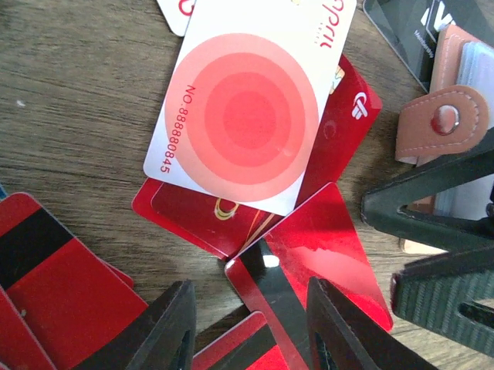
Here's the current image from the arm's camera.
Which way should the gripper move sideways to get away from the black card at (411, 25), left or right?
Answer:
left
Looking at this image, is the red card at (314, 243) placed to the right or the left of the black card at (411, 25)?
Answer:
left
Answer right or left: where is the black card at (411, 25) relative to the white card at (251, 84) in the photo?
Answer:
right
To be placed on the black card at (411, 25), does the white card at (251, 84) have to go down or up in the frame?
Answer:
up
